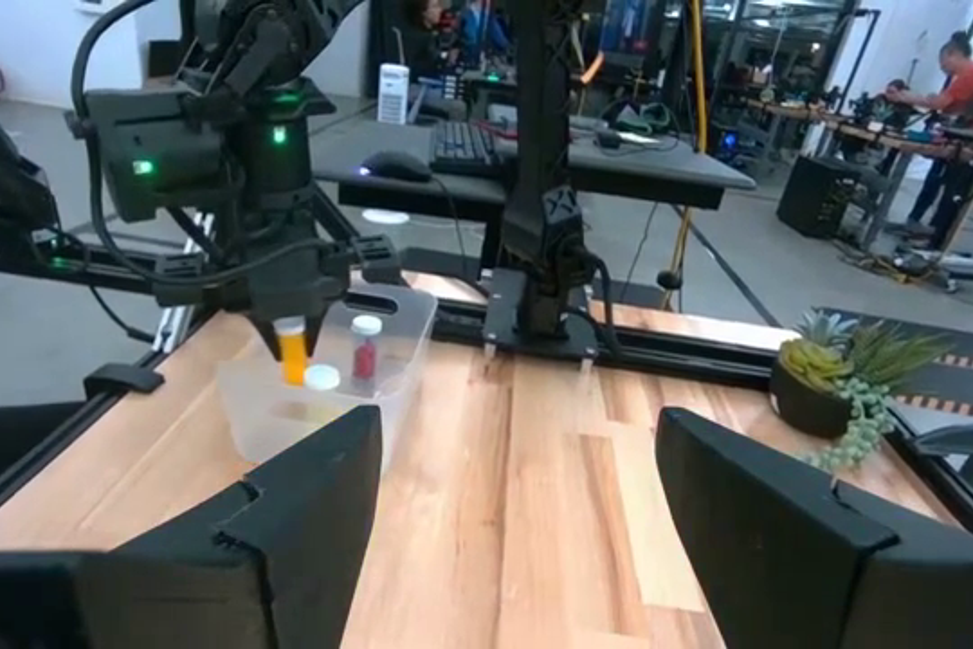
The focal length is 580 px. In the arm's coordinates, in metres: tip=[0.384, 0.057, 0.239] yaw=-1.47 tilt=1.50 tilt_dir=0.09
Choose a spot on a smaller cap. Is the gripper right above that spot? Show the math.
Smaller cap: pixel (364, 323)
Spot straight below the gripper: below the picture
Offset right in the picture ≈ -0.088 m
Offset up in the picture ≈ 0.399 m
Picture right, in the arm's axes = (cos(yaw), sin(yaw)) = (cos(-1.47), sin(-1.47)) = (0.101, -0.995)
Picture up, in the arm's axes = (-sin(yaw), cos(yaw)) = (0.995, 0.101)
Move = offset right · picture right + offset up · picture up = -0.088 · (0.101, -0.995) + 0.399 · (0.995, 0.101) = (0.388, 0.128) m
Goal = tip + move = (0.384, 0.057) + (0.388, 0.128) = (0.772, 0.185) m
Distance to move = √(0.388² + 0.128²) = 0.409 m
Lined up (within 0.02 m)? 0.409 ≥ 0.02, so no
